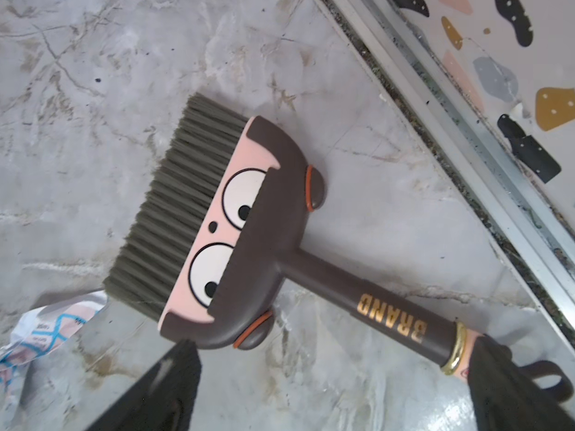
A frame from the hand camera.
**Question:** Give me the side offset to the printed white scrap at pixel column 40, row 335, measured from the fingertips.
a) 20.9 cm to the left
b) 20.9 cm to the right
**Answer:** a

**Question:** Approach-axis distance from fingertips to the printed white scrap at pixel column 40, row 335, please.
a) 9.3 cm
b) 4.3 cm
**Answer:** a

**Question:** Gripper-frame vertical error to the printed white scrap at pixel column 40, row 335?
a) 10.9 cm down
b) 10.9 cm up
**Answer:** a

